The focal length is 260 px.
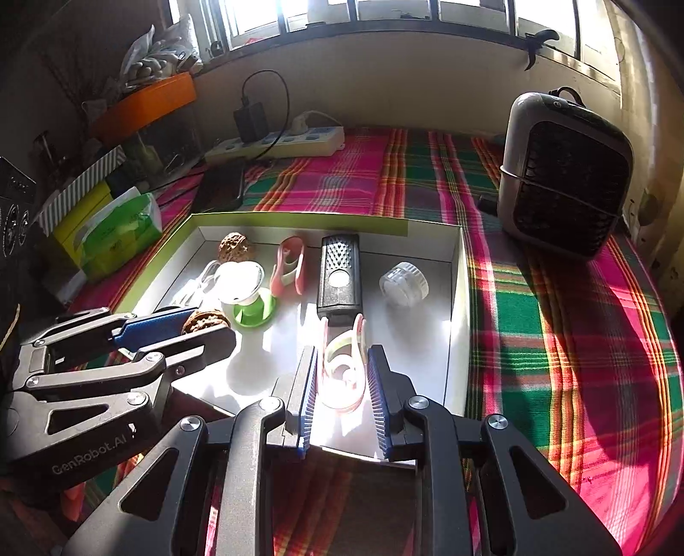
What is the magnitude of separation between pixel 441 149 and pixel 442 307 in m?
0.294

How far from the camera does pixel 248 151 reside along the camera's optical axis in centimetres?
37.4

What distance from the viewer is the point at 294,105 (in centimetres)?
42.0

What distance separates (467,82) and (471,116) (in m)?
0.067

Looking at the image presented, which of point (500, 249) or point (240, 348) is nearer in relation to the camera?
point (240, 348)

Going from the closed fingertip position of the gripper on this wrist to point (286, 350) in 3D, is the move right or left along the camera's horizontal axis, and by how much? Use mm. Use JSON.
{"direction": "left", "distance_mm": 35}

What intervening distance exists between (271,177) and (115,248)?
0.229 meters

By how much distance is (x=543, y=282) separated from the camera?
16.4 cm

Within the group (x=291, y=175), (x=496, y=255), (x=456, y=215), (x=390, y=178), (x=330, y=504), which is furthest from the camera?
(x=291, y=175)

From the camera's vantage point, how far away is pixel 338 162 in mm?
329

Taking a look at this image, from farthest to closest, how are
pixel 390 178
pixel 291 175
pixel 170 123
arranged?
pixel 170 123
pixel 291 175
pixel 390 178

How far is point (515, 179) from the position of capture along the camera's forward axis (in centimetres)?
15.8

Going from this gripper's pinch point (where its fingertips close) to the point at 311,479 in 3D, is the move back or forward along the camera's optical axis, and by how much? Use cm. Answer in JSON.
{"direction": "back", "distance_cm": 2.0}

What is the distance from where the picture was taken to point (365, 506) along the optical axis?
0.097 metres

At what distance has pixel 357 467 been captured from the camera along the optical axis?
111 mm

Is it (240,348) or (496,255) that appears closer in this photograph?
(240,348)

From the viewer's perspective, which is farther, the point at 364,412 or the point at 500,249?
the point at 500,249

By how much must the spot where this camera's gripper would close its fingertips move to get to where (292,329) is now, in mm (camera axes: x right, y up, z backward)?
(-32, 9, -39)

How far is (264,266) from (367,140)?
0.978ft

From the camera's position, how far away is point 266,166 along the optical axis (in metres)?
0.347

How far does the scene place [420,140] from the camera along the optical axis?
365 millimetres

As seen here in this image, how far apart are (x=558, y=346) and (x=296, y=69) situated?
555 mm

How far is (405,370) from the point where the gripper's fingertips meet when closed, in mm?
39

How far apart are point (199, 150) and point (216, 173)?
25.0cm

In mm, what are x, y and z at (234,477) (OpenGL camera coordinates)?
(-25, -46, -47)

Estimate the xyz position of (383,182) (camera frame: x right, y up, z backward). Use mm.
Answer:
(49, 118, -278)

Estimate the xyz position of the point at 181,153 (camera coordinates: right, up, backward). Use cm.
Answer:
(-35.7, 30.1, -45.7)
